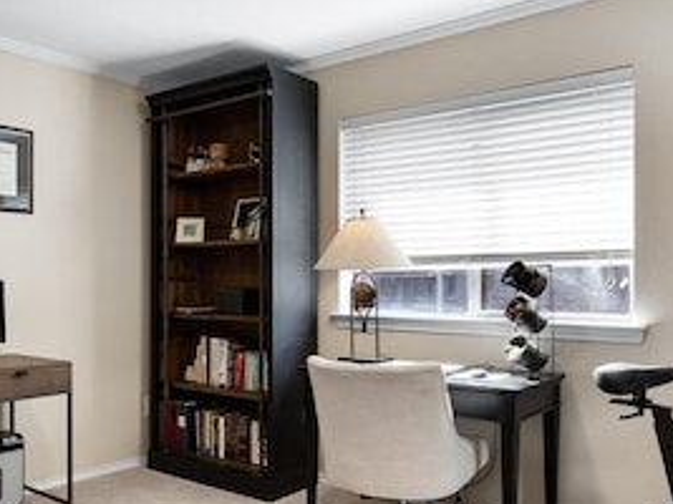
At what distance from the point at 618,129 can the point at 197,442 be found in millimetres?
2746

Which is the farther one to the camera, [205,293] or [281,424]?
[205,293]

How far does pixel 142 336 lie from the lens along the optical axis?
4.19 meters

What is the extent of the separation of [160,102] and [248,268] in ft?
3.74

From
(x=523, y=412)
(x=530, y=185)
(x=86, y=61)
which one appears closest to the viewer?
(x=523, y=412)

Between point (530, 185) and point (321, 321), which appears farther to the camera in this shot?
point (321, 321)

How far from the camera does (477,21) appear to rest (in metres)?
3.39

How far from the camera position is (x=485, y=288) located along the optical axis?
3419 mm

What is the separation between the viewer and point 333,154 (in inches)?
154

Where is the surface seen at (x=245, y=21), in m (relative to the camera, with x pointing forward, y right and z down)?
(3.36, -0.46, -1.12)

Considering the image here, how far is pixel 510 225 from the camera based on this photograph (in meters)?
3.31

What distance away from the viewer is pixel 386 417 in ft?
8.26

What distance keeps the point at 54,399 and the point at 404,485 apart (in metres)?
2.16

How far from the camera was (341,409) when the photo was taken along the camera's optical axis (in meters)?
2.60

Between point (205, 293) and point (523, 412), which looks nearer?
point (523, 412)

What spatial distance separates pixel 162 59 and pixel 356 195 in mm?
1361

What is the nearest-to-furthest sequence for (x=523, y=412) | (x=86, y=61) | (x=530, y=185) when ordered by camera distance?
(x=523, y=412), (x=530, y=185), (x=86, y=61)

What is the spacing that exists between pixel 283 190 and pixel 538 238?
1.33 m

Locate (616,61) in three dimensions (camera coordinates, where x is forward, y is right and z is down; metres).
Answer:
(3.03, 1.16, -0.79)

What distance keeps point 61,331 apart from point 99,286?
14.2 inches

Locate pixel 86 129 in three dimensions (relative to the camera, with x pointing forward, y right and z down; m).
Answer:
(3.92, -1.49, -0.71)

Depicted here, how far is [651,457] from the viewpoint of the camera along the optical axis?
113 inches

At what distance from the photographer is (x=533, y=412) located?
111 inches
